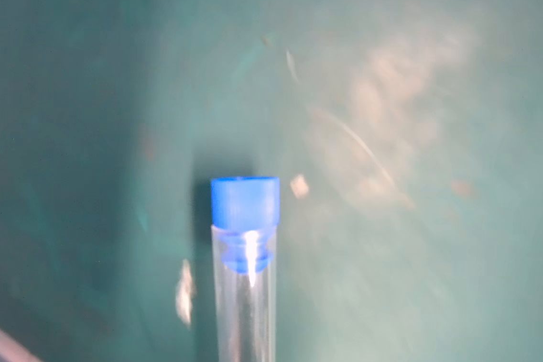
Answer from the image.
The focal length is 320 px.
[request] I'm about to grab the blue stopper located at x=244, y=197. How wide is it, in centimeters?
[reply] Something like 1.8 centimeters.
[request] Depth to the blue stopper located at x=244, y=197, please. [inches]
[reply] The camera is 3.2 inches from the blue stopper located at x=244, y=197.
